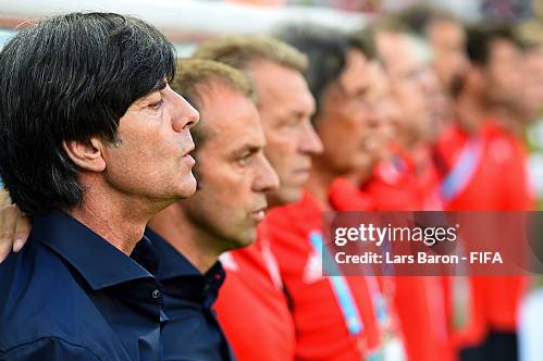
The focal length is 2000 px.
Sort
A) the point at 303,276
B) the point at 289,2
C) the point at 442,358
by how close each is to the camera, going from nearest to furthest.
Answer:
the point at 303,276 → the point at 442,358 → the point at 289,2

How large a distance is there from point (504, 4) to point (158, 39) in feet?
48.6

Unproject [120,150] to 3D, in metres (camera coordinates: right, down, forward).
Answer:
(-0.24, -0.05, 3.22)

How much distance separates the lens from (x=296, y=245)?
18.8 feet

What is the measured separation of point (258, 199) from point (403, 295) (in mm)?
3303

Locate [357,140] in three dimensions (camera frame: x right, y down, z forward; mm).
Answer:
(285, -132, 6618)

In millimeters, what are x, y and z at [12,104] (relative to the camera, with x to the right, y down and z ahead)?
(-408, -119, 3138)

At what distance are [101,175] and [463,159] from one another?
7227 millimetres

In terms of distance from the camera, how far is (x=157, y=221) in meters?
4.37

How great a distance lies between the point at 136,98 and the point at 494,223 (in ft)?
17.3

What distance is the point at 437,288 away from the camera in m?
8.72

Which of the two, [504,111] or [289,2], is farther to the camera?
[289,2]

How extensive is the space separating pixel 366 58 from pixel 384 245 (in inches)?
64.9

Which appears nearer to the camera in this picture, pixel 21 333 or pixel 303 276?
pixel 21 333

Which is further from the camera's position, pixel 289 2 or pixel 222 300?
pixel 289 2

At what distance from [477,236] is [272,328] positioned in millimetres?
2387

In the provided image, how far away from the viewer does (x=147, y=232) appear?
4199 mm

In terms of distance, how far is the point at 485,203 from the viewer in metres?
10.1

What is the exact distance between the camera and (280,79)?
534 cm

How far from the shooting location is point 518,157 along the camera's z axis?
1090 centimetres

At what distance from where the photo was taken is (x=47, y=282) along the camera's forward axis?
3.03 metres

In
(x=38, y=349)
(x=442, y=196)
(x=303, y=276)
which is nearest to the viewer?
(x=38, y=349)

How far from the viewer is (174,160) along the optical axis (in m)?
3.33
